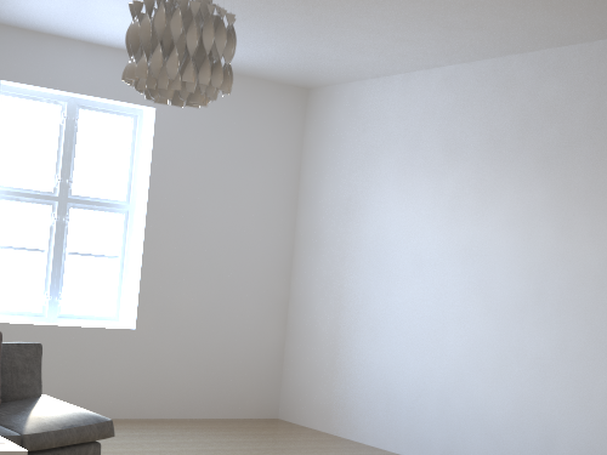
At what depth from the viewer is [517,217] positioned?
690 cm

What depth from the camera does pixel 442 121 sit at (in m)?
7.63

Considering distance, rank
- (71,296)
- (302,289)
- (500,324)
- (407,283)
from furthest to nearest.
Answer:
(302,289)
(71,296)
(407,283)
(500,324)

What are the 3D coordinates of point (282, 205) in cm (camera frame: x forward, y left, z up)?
(901, 18, 18)

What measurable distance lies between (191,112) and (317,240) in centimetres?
144

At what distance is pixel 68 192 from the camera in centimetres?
821

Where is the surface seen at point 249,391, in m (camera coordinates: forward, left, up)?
(8.86, 0.44, -1.35)

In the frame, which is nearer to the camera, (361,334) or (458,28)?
(458,28)

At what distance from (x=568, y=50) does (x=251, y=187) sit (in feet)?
10.2

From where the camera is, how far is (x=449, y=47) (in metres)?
7.07

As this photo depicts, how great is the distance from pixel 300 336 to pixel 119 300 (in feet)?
4.93

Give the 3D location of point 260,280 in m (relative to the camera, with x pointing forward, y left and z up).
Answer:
(8.90, 0.35, -0.44)

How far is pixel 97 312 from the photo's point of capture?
8403 millimetres

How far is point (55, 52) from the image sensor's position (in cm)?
793

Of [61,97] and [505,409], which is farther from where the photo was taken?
[61,97]

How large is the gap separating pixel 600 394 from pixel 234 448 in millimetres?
2526

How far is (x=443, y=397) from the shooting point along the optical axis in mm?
7315

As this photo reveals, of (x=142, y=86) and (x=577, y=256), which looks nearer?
(x=142, y=86)

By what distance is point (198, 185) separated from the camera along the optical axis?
859cm

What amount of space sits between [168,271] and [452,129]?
8.23 ft

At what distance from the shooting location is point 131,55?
3496 mm

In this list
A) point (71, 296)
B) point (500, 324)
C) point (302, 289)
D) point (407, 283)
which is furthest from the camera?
point (302, 289)

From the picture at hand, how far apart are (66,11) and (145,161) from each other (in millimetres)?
1632
